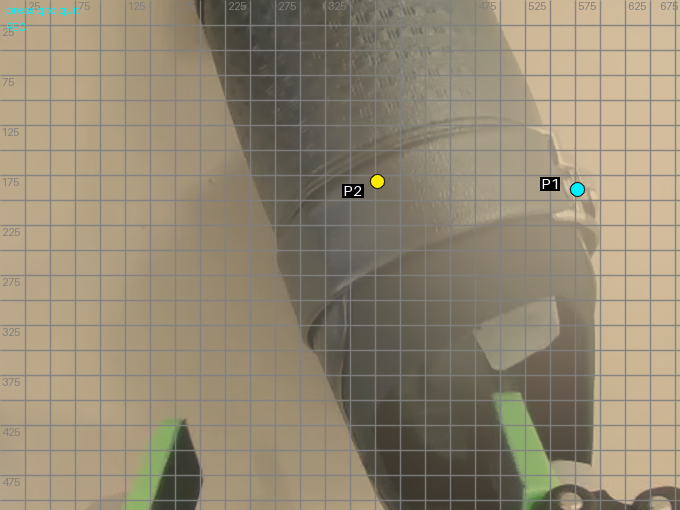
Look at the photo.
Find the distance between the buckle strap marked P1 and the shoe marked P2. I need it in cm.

4.9 cm

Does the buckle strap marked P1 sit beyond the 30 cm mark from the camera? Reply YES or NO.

NO

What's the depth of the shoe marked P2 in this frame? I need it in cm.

11.3 cm

